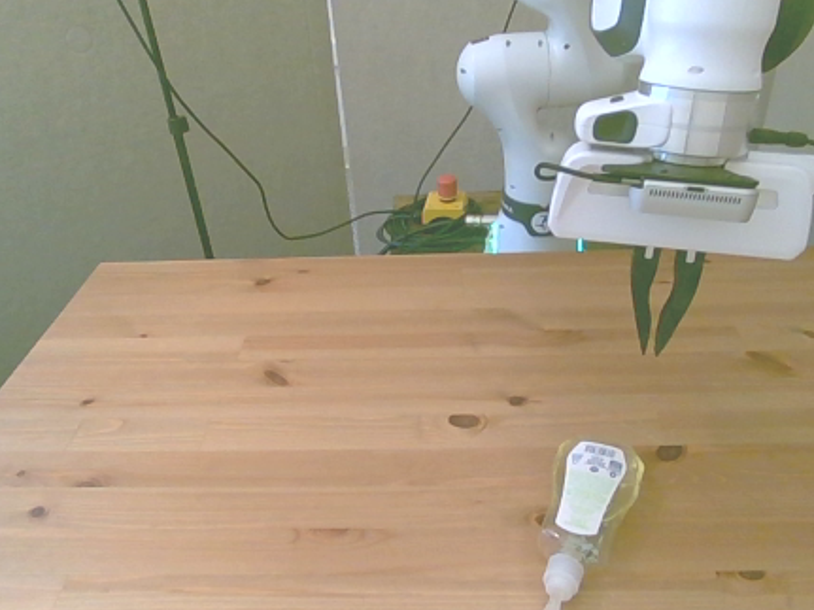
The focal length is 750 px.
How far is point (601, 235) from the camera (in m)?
0.595
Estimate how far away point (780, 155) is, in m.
0.560
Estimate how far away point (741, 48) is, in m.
0.508
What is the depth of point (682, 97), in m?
0.522
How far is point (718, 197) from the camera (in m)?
0.569
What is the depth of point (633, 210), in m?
0.582
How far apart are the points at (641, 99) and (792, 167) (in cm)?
12.2
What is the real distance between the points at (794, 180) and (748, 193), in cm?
3.2
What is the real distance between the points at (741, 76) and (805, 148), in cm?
8.6
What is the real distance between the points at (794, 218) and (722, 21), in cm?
16.0
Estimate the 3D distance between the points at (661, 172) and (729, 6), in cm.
12.0
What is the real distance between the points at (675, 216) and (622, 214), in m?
0.040
